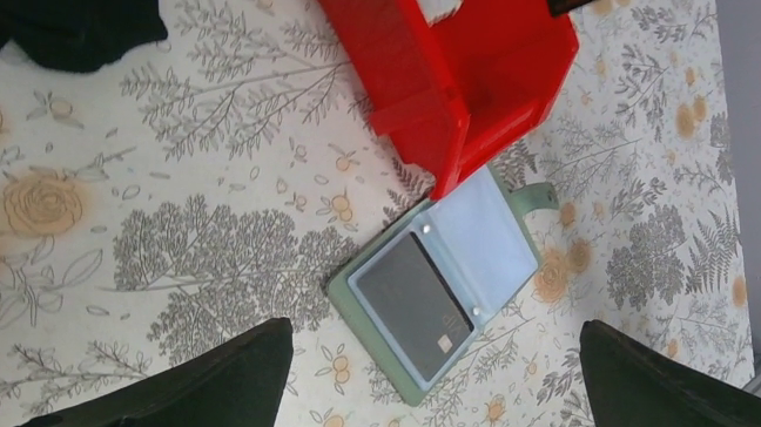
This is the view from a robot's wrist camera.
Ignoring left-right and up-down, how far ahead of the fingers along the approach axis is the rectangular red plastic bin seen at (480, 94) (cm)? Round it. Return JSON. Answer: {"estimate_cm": 24}
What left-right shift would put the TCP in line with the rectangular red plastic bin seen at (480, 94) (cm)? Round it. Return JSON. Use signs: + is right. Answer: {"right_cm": 3}
